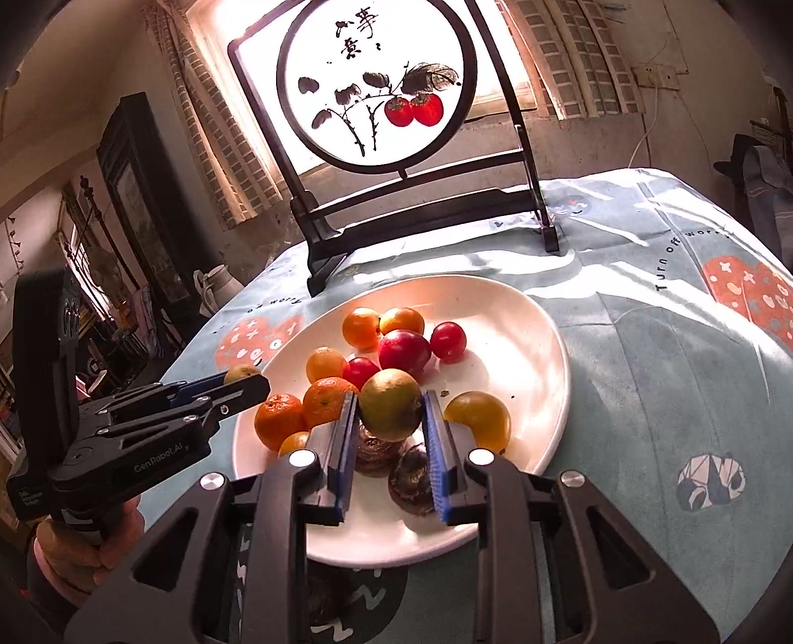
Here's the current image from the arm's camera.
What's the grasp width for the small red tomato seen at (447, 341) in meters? Around 0.029 m
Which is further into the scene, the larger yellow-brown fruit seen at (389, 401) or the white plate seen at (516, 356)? The white plate
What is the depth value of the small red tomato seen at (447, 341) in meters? Around 0.226 m
